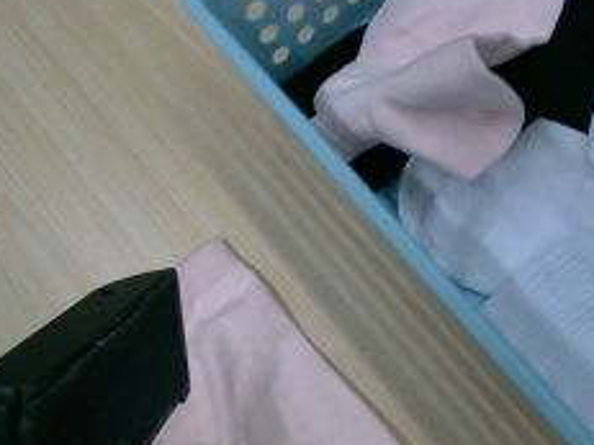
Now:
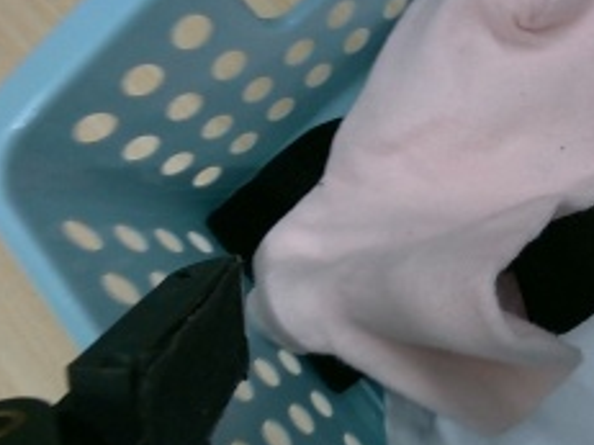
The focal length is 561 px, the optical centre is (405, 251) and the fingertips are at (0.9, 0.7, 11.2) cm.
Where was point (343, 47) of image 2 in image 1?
out of view
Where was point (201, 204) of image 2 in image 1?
[275, 76]
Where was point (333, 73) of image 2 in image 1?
out of view
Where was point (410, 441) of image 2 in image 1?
[418, 213]
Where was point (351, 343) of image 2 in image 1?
[386, 117]
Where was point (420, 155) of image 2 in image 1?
[421, 35]
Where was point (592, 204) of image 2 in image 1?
[527, 50]
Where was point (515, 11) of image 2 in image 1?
out of view
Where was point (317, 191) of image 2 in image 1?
[354, 63]
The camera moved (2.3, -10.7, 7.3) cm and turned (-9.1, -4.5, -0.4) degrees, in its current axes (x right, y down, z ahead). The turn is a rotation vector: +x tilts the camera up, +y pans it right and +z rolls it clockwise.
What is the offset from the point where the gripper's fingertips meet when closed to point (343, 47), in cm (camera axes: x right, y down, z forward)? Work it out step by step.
In image 1: out of view, so can't triangulate
Depth by eye: about 16.1 cm
Right of the camera = (x - centre x) * depth / focal length = (343 - 405) * 16.1 / 561 = -1.8 cm
Down from the camera = (y - centre y) * depth / focal length = (47 - 251) * 16.1 / 561 = -5.9 cm
From the fingertips = (right, down, depth) - fingertips = (-1.8, -5.9, 16.1) - (0.9, 0.7, 11.2) = (-2.7, -6.6, 4.9) cm
Between the fingers? no
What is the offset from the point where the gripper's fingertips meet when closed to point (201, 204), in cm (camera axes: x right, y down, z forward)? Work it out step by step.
In image 1: (275, 76)
Lens distortion: small
With the camera's turn undone = (275, 76) rotated by (9.1, 4.5, 0.4) degrees = (315, -25)
Shift in y = -25 - 204 = -229 px
Pixels from centre = -25 - 251 = -276 px
Depth = (focal length * move down - pixels from centre * move ahead) / shift = (561 * (-10.7) - (-276) * 7.3) / (-229) = (-6002.7 - (-2014.8)) / (-229) = -3987.9 / (-229) = 17.4 cm
Right of the camera = (x - centre x) * depth / focal length = (201 - 405) * 17.4 / 561 = -6.3 cm
Down from the camera = (y - centre y) * depth / focal length = (204 - 251) * 17.4 / 561 = -1.5 cm
From the fingertips = (right, down, depth) - fingertips = (-6.3, -1.5, 17.4) - (0.9, 0.7, 11.2) = (-7.2, -2.2, 6.2) cm
Between the fingers? no
